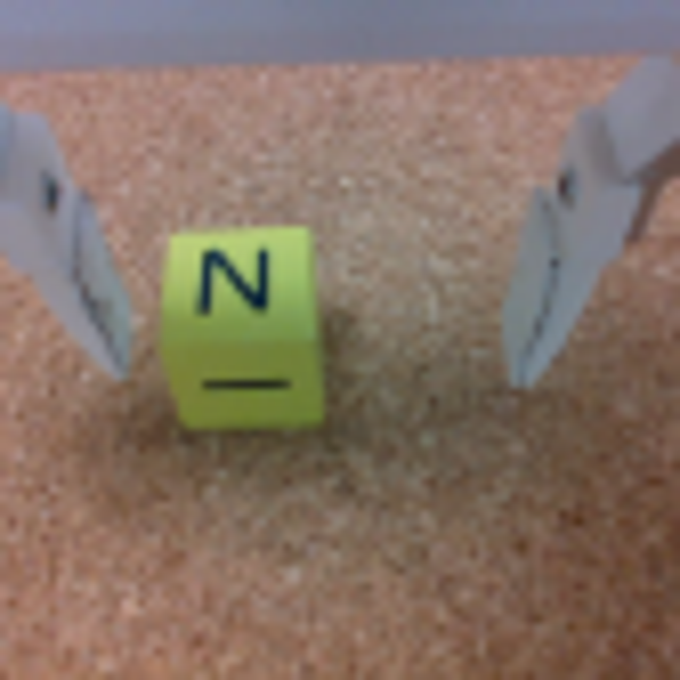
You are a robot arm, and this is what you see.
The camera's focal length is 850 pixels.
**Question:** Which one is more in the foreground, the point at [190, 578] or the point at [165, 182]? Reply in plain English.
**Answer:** The closer one is the point at [190, 578].

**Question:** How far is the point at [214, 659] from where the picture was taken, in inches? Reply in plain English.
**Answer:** About 6.9 inches from the camera.

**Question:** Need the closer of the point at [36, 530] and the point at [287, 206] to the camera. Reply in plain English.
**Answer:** The point at [36, 530], I think.

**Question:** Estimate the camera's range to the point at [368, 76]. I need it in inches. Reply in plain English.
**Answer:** Roughly 11.5 inches.

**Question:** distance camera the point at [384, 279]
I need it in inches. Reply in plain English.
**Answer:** Estimated at 9.3 inches.

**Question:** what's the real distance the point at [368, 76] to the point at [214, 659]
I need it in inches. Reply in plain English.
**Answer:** Estimated: 7.8 inches.

